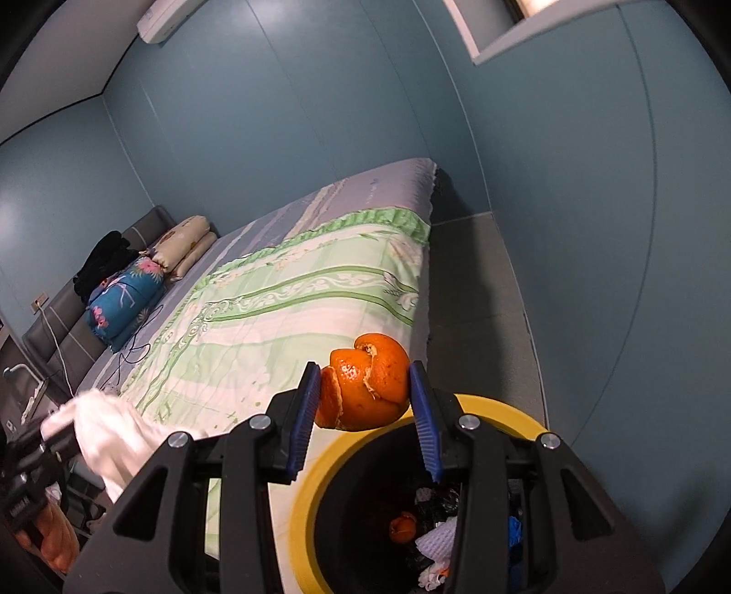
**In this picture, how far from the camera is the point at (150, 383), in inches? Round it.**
26 inches

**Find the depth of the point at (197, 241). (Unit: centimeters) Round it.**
189 centimeters

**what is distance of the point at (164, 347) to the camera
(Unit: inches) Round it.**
31 inches

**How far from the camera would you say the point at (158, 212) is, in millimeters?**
2059 millimeters

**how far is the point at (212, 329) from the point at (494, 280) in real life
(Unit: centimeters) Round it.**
109 centimeters

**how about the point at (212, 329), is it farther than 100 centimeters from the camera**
no

